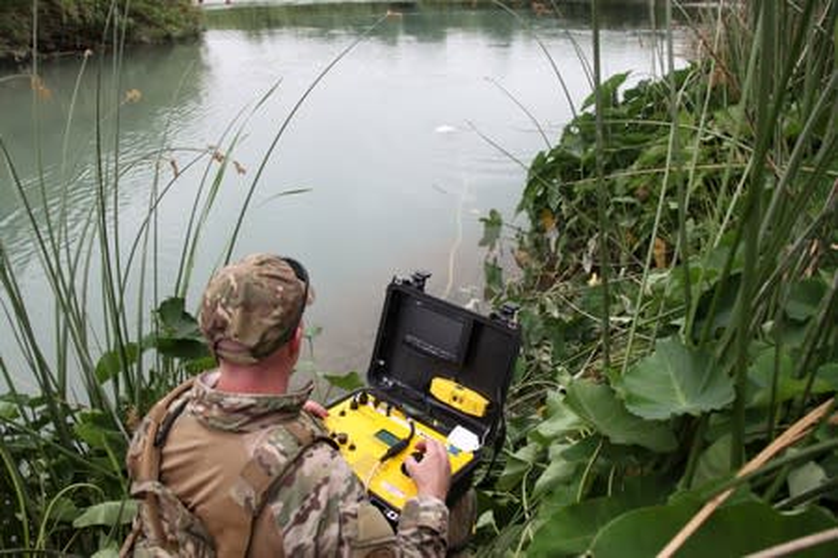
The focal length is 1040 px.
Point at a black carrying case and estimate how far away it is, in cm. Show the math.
Location: (446, 356)
Opposite edges: (416, 274), (470, 484)
Apparent size = √((470 - 416)² + (484 - 274)²) = 217 px
True size ≈ 57.5 cm
Distance = focal length · true size / apparent size = 1040 · 57.5 / 217 = 275.6 cm
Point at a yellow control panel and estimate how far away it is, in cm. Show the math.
Location: (380, 439)
Opposite edges: (328, 410), (455, 475)
Apparent size = √((455 - 328)² + (475 - 410)²) = 143 px
True size ≈ 34.8 cm
Distance = focal length · true size / apparent size = 1040 · 34.8 / 143 = 253.1 cm
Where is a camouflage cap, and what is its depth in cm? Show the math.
Location: (254, 307)
Opposite edges: (211, 348), (297, 263)
Apparent size = √((297 - 211)² + (348 - 263)²) = 121 px
True size ≈ 22.6 cm
Distance = focal length · true size / apparent size = 1040 · 22.6 / 121 = 194.2 cm
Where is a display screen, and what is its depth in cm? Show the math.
Location: (436, 333)
Opposite edges: (410, 317), (464, 350)
Apparent size = √((464 - 410)² + (350 - 317)²) = 63 px
True size ≈ 16.9 cm
Distance = focal length · true size / apparent size = 1040 · 16.9 / 63 = 279.0 cm
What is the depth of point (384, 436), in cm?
254.6
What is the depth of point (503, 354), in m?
2.612
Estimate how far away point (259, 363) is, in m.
1.955
